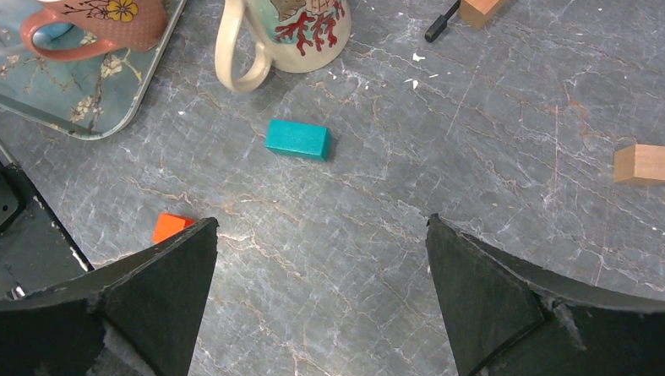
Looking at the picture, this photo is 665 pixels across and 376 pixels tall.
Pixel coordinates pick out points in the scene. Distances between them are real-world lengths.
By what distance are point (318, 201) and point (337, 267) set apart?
58 mm

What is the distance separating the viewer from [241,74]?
1.136ft

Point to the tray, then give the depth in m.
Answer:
(79, 102), 0.362 m

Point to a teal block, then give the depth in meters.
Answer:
[298, 139], 0.302 meters

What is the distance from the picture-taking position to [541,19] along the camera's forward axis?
1.031ft

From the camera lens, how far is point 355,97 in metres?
0.327

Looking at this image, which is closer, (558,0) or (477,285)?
(477,285)

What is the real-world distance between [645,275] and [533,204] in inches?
3.58

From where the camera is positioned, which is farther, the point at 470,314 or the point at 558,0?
the point at 558,0

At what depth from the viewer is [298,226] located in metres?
0.317

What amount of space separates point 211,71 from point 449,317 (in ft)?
1.044

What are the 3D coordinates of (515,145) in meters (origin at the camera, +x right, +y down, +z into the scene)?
(0.151, -0.035, 0.302)

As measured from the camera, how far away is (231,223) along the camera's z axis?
0.326 meters

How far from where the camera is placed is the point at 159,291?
0.096 m

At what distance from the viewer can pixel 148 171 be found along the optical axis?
1.131ft

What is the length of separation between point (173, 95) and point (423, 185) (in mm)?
253

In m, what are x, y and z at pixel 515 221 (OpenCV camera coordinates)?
(0.146, 0.027, 0.293)

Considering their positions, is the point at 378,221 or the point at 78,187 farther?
the point at 78,187

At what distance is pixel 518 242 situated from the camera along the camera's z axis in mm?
291

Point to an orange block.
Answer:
[171, 226]
